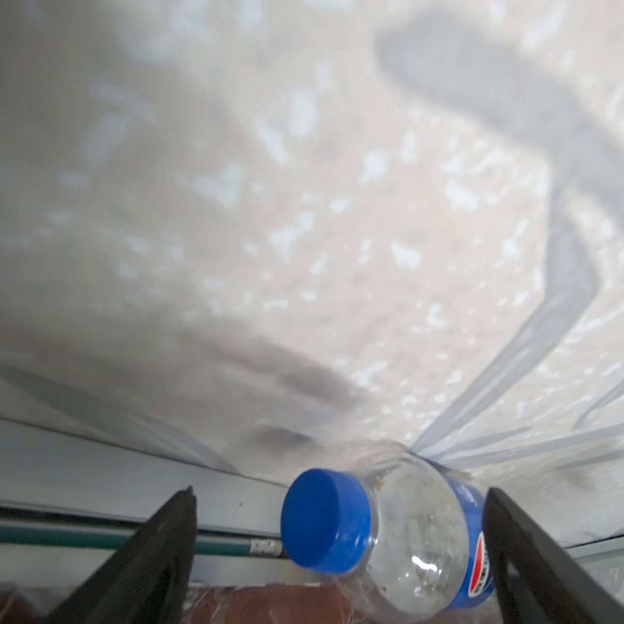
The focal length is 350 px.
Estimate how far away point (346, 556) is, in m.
0.11
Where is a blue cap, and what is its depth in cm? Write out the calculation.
Location: (327, 505)
Edges: (282, 512), (370, 530)
Size in the image = sqrt((370 - 282)^2 + (530 - 512)^2) = 90 px
Real size: about 3.1 cm
Depth = focal length * real size / size in the image = 350 * 3.1 / 90 = 12.1 cm
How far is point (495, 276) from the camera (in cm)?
9.5
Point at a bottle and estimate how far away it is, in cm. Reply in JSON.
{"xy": [383, 525], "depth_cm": 12.4}
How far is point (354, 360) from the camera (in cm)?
11.3
